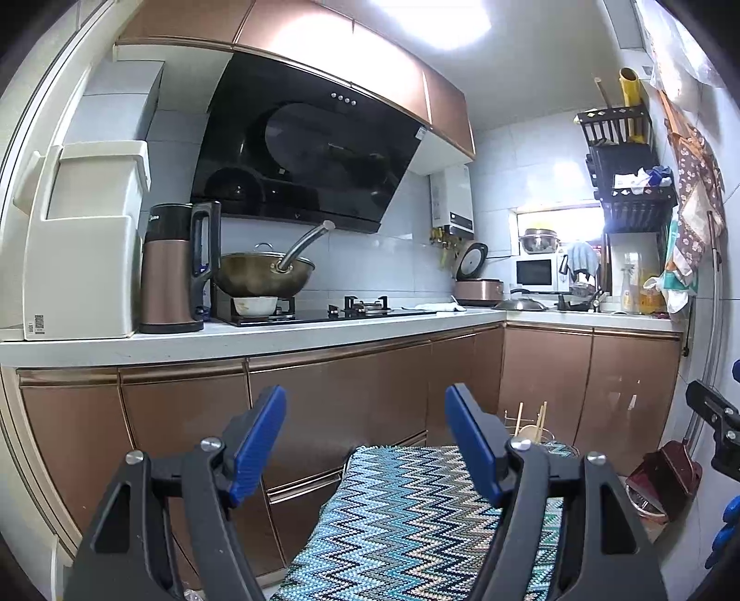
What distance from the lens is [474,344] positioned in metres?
1.06

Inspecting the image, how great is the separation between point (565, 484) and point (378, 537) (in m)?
0.46

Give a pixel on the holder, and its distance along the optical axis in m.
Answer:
(532,428), 0.472 m

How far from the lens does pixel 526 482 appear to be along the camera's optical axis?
6.2 cm

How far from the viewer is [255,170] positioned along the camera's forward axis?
2.770ft

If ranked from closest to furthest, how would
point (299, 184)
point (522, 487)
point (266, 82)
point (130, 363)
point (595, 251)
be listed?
point (522, 487), point (130, 363), point (266, 82), point (299, 184), point (595, 251)

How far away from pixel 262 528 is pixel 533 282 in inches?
72.29

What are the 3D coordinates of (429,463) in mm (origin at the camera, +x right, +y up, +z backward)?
(153, -371, -611)

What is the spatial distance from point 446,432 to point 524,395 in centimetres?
48.9

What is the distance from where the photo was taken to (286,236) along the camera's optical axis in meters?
1.14

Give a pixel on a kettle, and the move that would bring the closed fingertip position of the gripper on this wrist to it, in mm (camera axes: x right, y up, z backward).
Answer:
(174, 273), offset (-367, 107, -318)

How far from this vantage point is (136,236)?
42.6cm

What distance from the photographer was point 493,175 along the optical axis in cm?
175.5

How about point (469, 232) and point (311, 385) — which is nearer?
point (311, 385)

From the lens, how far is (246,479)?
0.08 m

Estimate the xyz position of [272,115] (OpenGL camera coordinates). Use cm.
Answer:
(-30.0, 62.4, -70.9)

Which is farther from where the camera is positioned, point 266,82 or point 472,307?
point 472,307

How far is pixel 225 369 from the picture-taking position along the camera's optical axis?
1.568 ft

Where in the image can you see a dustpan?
(666, 472)

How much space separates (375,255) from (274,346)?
3.301 feet
